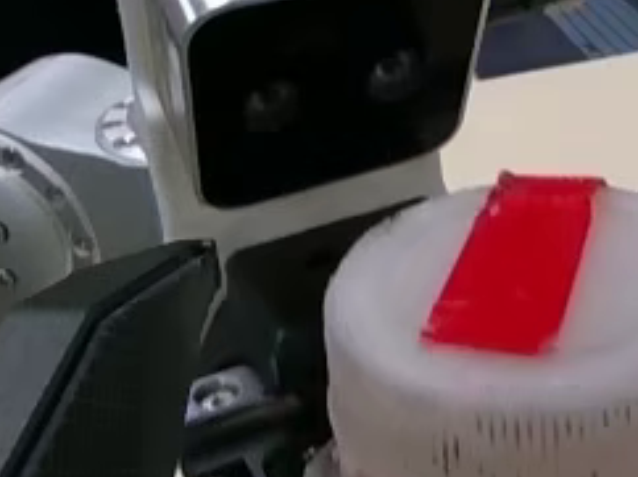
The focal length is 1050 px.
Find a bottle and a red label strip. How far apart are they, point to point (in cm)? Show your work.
Bottle: at (523, 470), depth ≈ 8.1 cm
Red label strip: at (507, 291), depth ≈ 9.0 cm
Gap across the image ≈ 1.3 cm
Depth gap = 9.0 − 8.1 = 0.9 cm
Total distance = √(gap across the image² + depth gap²) = √(1.3² + 0.9²) = 1.6 cm
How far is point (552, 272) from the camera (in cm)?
9.2
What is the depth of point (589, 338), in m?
0.085
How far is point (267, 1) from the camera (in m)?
0.119
